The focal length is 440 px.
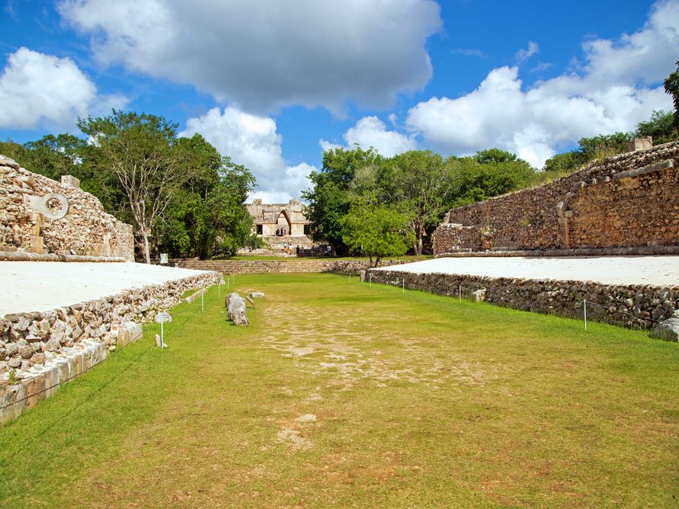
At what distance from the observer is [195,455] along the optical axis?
3.51 metres

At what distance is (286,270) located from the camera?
3981cm

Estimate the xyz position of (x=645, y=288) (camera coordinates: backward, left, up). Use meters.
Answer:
(-7.82, -5.41, -0.60)

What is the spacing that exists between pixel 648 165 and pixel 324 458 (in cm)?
1295

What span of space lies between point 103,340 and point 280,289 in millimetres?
14941

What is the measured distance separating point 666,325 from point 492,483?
567 centimetres

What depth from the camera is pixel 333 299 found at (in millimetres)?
16920

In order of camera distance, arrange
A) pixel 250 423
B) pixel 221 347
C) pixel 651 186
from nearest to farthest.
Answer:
pixel 250 423, pixel 221 347, pixel 651 186

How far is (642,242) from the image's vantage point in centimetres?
1251

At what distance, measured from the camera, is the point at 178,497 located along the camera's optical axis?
9.58 ft

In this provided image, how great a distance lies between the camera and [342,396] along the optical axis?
197 inches

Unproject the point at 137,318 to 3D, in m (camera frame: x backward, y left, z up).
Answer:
(-9.35, 4.31, -1.37)

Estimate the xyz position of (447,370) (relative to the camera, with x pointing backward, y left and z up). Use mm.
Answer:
(-6044, -1484, -1596)

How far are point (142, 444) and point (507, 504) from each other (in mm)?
2886

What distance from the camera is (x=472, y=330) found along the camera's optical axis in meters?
9.13

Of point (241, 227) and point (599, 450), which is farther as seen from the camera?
point (241, 227)

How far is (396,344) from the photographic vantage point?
7979 mm

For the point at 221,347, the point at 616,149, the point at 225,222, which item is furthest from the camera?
the point at 225,222

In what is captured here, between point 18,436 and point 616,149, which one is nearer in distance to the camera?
point 18,436

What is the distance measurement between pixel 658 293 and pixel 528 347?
2478mm

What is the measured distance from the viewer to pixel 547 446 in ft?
11.8

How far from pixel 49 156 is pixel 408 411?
164 ft
